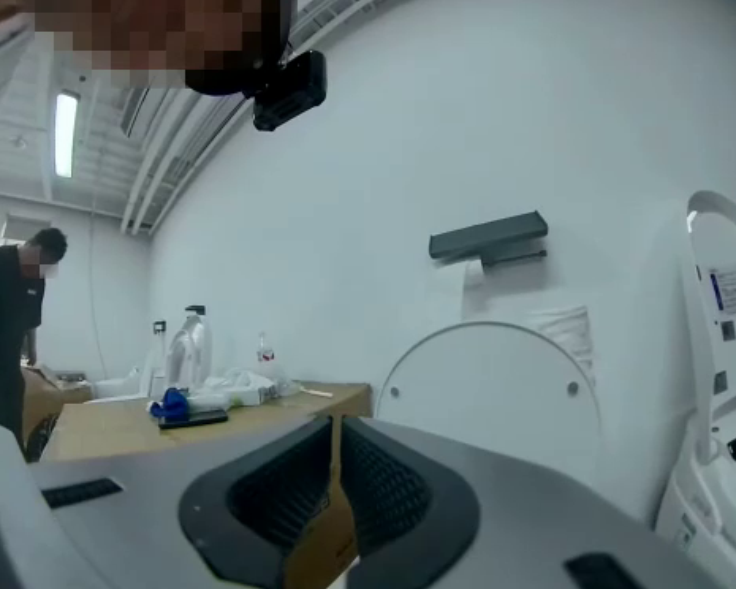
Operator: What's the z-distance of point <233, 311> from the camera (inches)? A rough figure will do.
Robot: 48 inches
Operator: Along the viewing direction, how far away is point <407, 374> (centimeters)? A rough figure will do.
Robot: 40 centimeters
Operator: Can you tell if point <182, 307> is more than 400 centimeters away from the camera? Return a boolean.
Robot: false
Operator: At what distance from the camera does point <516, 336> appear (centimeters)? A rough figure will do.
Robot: 32 centimeters
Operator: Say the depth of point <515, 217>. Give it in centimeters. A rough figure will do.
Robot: 55 centimeters
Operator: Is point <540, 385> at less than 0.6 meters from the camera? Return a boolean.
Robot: true
